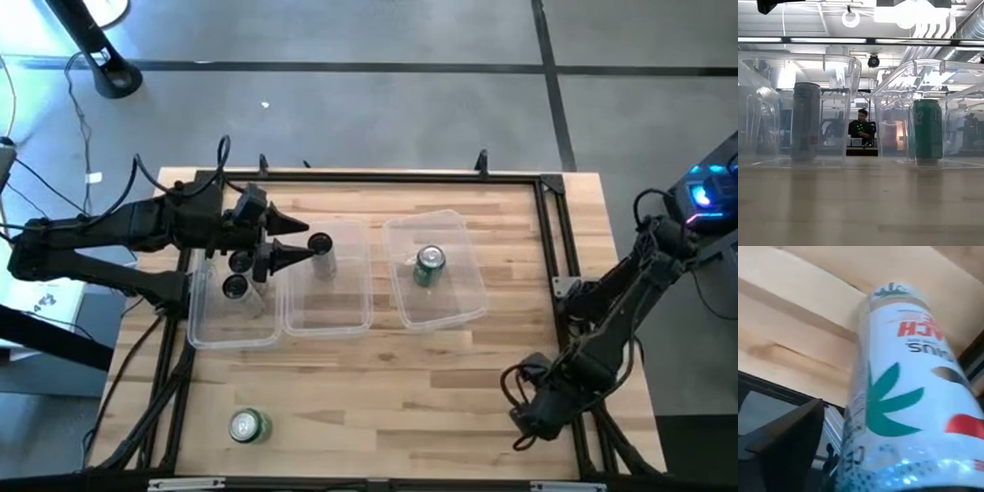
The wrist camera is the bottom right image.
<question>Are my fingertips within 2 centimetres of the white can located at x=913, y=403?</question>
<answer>nope</answer>
